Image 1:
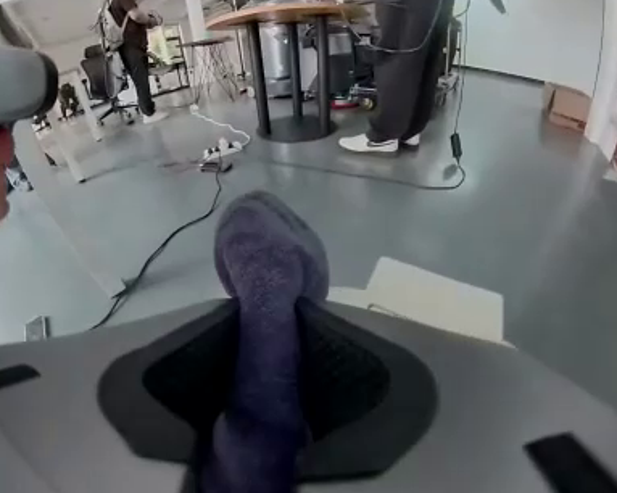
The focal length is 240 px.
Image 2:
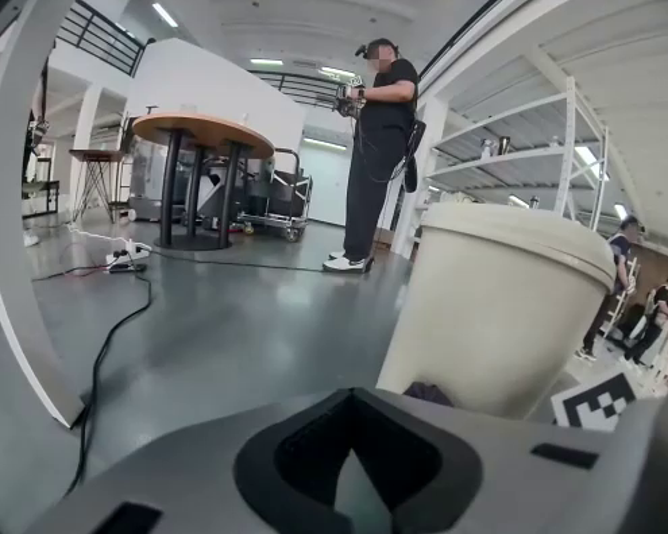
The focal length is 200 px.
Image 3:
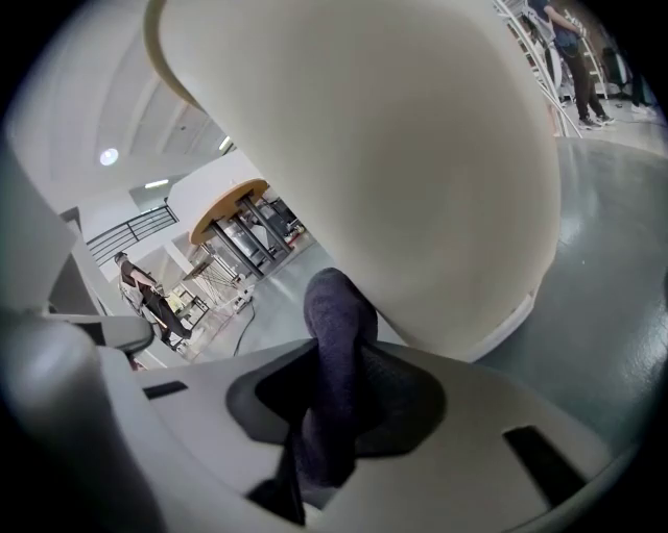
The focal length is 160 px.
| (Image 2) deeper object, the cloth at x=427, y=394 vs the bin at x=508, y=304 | cloth |
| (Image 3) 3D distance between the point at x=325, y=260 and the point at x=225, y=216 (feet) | 4.4 |
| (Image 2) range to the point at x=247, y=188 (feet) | 6.0 |
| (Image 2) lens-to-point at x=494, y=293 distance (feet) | 0.6 |
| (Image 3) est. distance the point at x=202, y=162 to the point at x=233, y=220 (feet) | 23.4 |
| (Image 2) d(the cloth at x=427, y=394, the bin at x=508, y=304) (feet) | 0.5 |
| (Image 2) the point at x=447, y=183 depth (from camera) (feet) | 8.0 |
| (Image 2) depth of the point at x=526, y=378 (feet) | 0.5 |
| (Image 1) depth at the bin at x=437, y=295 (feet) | 0.6 |
